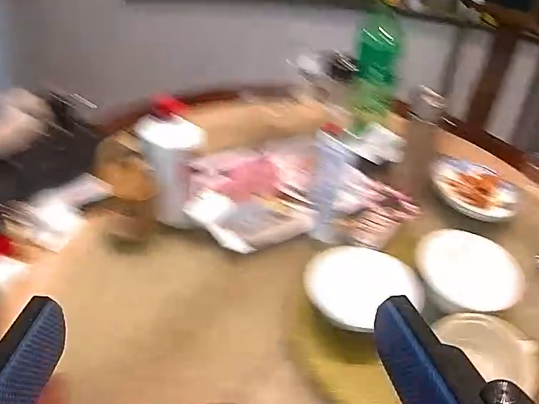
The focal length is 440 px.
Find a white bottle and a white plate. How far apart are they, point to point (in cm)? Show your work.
White bottle: at (170, 138), depth ~ 59.6 cm
White plate: at (346, 280), depth ~ 54.2 cm
Difference across the image ~ 29.4 cm
Depth difference = 59.6 - 54.2 = 5.4 cm
Straight-line distance = sqrt(difference across the image**2 + depth difference**2) = sqrt(29.4**2 + 5.4**2) = 29.9 cm
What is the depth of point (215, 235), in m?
0.684
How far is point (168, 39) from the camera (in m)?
1.727
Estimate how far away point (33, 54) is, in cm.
178.7
